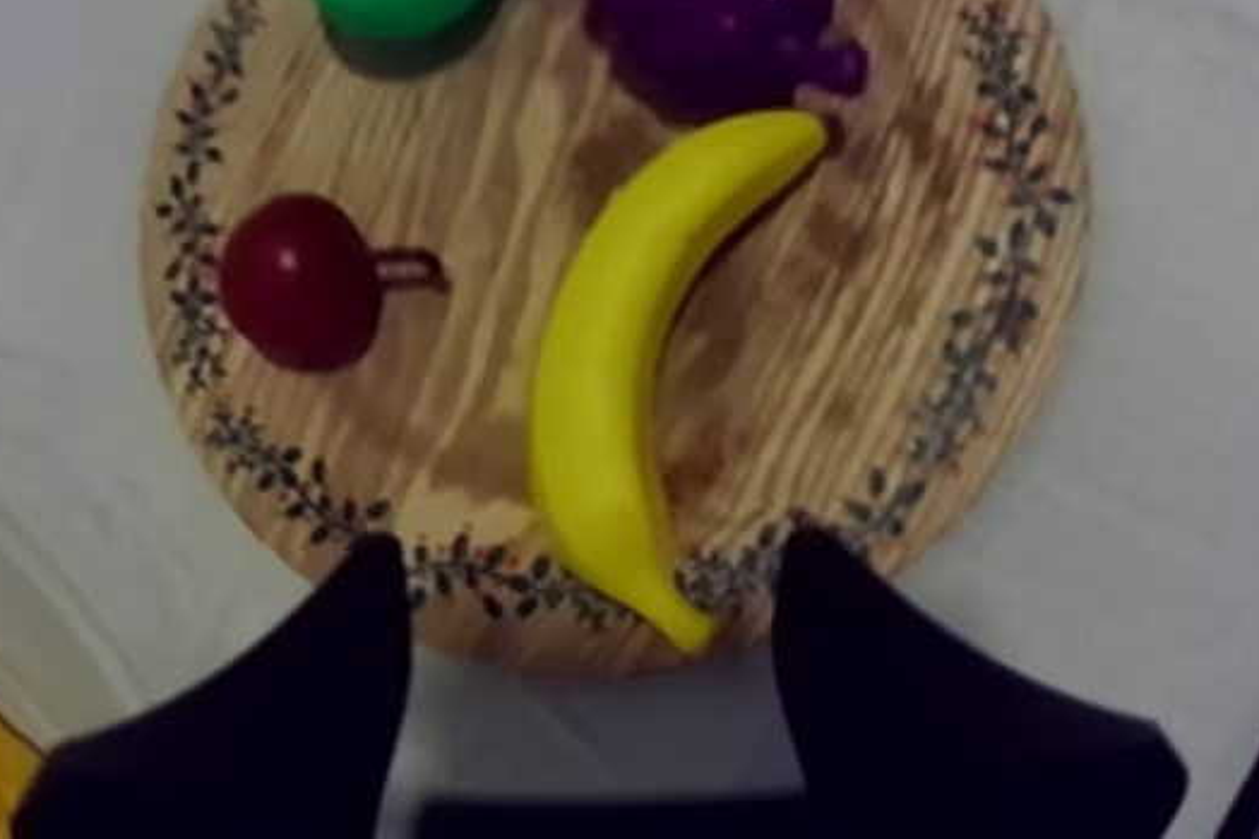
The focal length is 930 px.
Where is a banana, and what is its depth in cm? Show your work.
Position in the image: (722, 171)
Endpoints: (604, 592), (710, 125)
Apparent size = sqrt((710 - 604)**2 + (592 - 125)**2) = 479 px
True size ~ 14.1 cm
Depth = focal length * true size / apparent size = 930 * 14.1 / 479 = 27.4 cm
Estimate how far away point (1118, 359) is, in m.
0.26
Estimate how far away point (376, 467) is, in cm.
30.0
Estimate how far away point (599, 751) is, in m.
0.28
